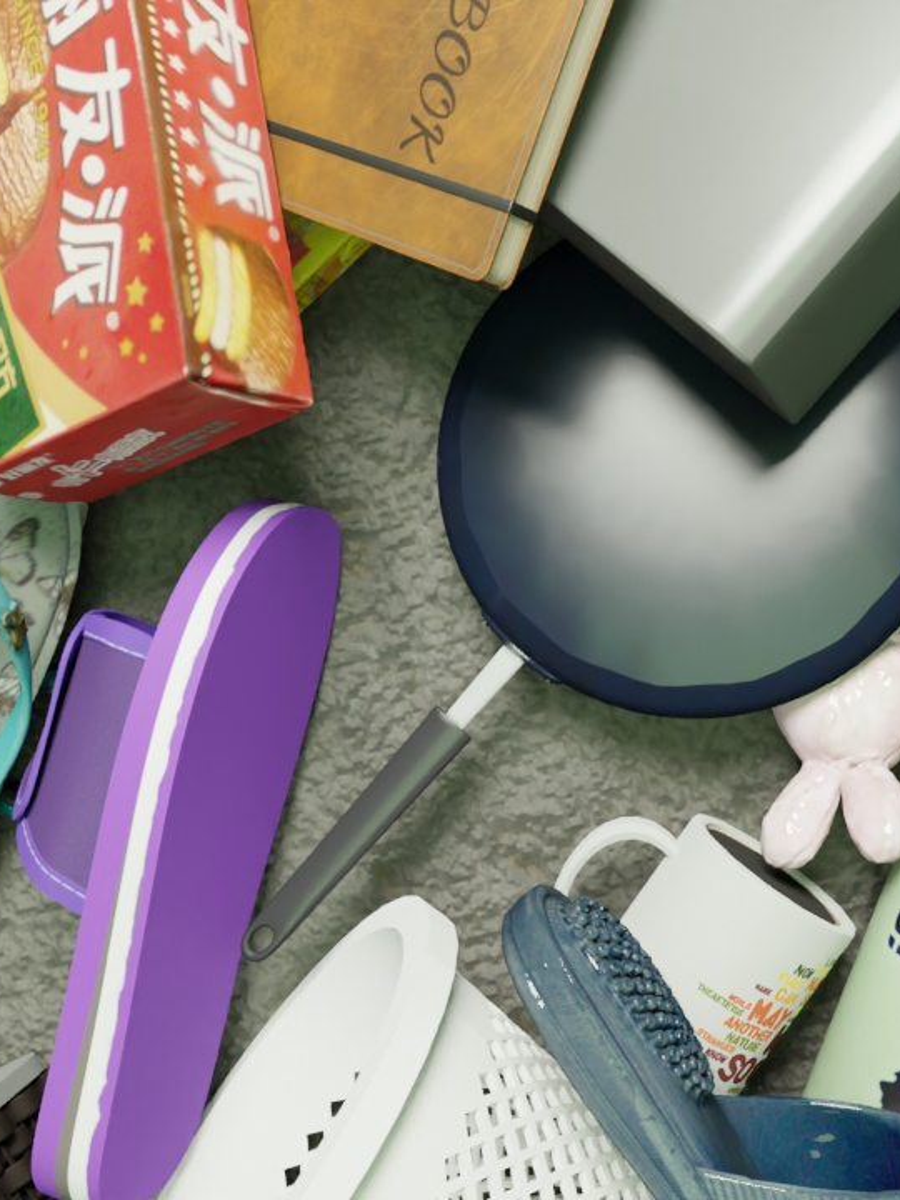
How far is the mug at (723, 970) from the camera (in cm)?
58.7
